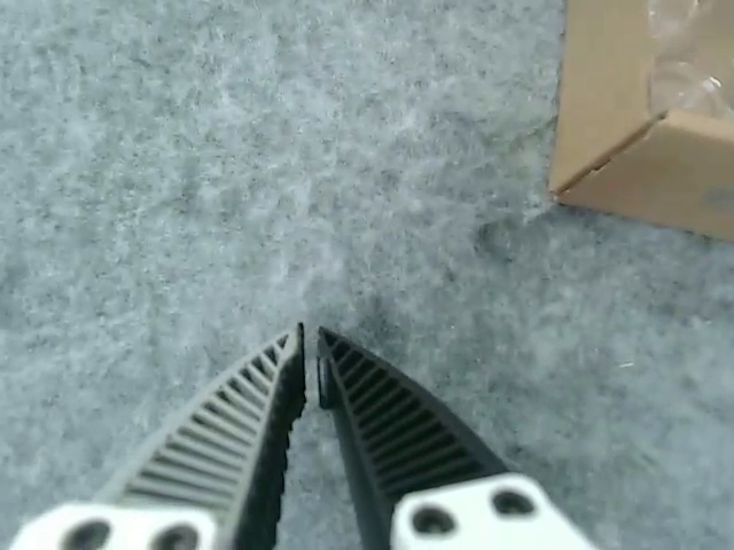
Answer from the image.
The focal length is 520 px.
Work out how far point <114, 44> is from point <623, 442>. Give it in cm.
18.9
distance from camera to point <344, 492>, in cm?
13.7
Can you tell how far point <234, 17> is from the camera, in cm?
16.1
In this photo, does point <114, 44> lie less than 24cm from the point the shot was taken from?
yes
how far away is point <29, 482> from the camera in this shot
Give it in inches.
5.3
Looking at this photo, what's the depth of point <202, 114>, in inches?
6.1
